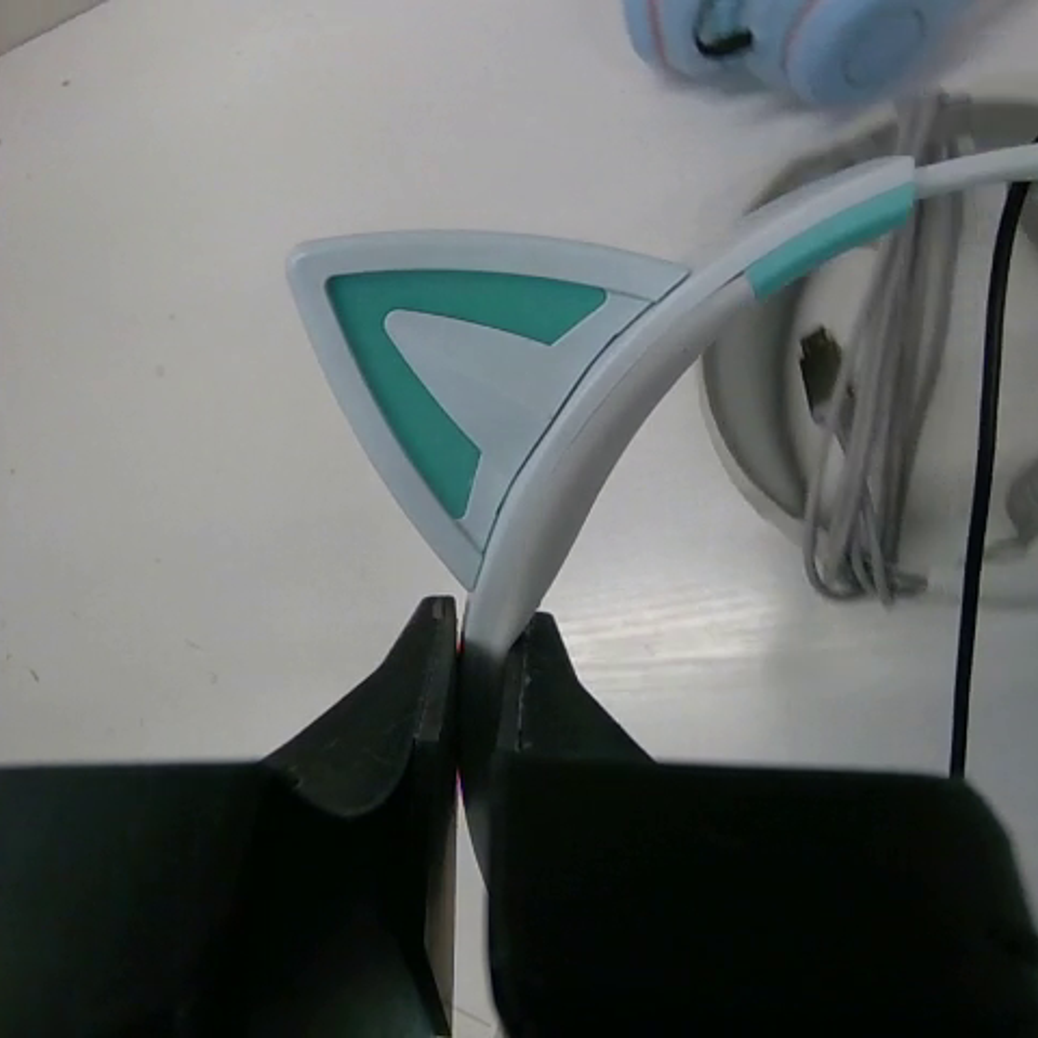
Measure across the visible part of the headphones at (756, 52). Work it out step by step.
True size ≈ 12.1 cm
Edges: (639, 52), (935, 52)
Apparent size = 935 - 639 = 296 px
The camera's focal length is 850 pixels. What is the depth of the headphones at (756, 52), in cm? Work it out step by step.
Distance = focal length · true size / apparent size = 850 · 12.1 / 296 = 34.7 cm
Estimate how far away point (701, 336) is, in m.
0.11
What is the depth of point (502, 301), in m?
0.11
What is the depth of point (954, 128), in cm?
31.2
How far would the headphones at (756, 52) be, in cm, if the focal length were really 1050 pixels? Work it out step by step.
Distance = focal length · true size / apparent size = 1050 · 12.1 / 296 = 42.9 cm
